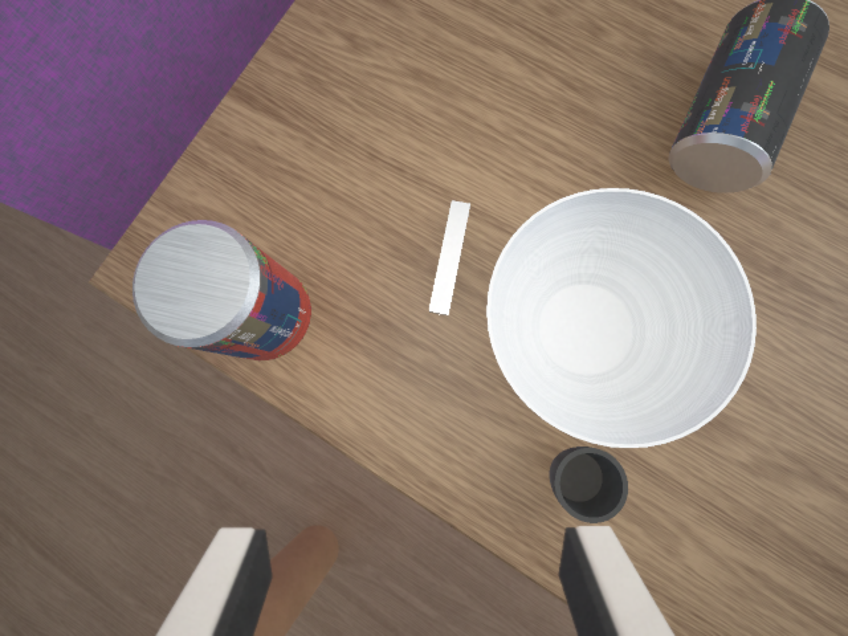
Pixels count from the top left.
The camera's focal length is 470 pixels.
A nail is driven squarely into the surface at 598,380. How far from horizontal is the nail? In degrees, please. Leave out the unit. 44
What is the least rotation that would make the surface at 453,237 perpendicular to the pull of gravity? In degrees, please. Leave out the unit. 0
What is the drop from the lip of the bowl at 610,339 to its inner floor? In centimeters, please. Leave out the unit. 7
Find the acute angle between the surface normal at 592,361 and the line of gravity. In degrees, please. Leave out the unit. 0
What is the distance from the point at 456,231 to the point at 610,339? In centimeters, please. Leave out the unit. 14
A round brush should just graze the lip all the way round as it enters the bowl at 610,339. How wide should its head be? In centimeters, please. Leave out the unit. 15
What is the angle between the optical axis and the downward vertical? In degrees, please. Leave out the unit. 10
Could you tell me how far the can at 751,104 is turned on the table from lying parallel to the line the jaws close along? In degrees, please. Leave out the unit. 63
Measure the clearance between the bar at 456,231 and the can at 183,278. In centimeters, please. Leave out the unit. 9
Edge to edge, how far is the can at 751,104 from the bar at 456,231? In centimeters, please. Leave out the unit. 15
